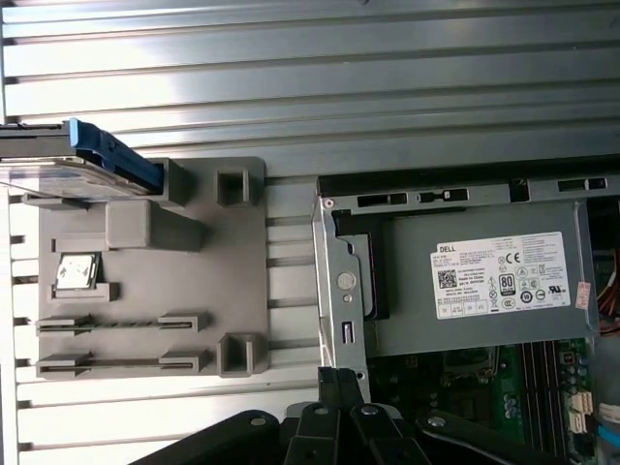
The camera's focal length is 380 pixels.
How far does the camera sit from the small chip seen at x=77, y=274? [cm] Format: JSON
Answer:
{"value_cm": 35.5}
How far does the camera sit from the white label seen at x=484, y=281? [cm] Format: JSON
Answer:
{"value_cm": 21.7}
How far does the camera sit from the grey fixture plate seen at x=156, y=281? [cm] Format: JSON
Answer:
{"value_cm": 36.6}
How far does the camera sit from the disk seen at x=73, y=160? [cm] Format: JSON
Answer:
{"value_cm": 22.6}
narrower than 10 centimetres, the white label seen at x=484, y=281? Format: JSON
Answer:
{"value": true}
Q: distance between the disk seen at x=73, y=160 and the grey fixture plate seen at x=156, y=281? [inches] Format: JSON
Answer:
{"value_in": 6.5}
